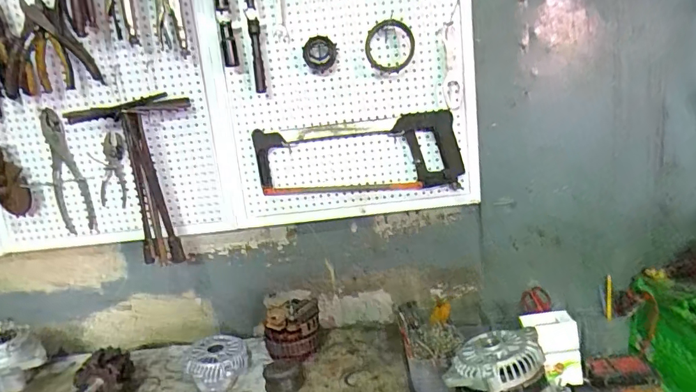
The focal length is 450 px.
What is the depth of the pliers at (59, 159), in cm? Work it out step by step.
Edge pixels: (41, 108), (77, 234)
True span parallel to the image plane ≈ 26.3 cm
Span in the image = √((77 − 41)² + (234 − 108)²) = 131 px
Depth = focal length × true span / span in the image = 450 × 26.3 / 131 = 90.3 cm
